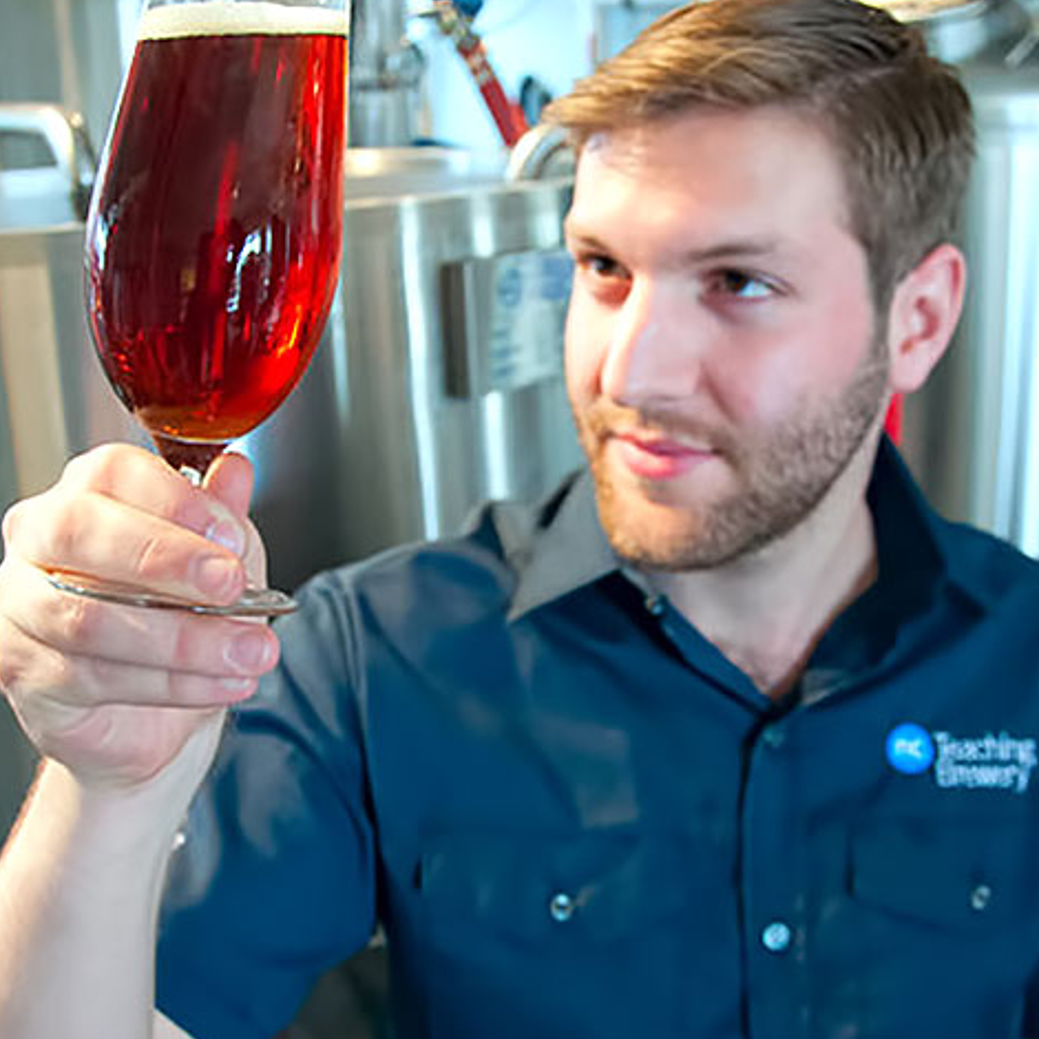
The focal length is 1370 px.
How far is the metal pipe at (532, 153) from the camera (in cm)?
106.7
